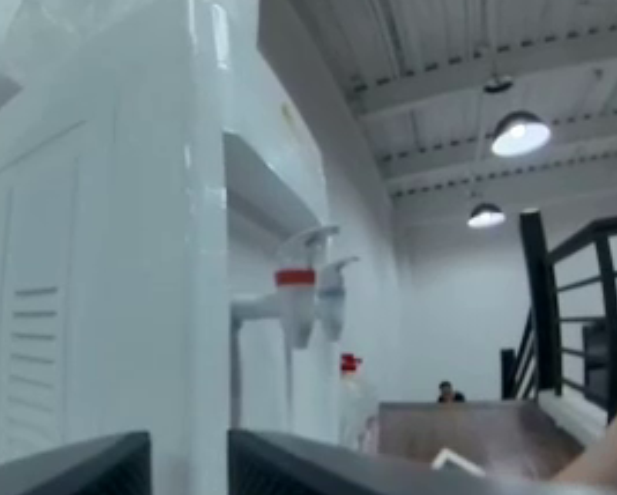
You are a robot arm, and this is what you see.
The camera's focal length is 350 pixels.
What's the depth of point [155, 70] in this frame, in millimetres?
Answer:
159mm or so.
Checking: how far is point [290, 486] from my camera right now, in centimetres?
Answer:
I'd say 7.9cm.
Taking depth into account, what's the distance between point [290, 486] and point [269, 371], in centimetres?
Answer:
Around 18.8cm, point to point.
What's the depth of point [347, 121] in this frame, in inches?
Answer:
129.0in, roughly.
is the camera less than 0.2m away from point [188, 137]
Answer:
yes
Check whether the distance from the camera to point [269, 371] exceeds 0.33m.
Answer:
no
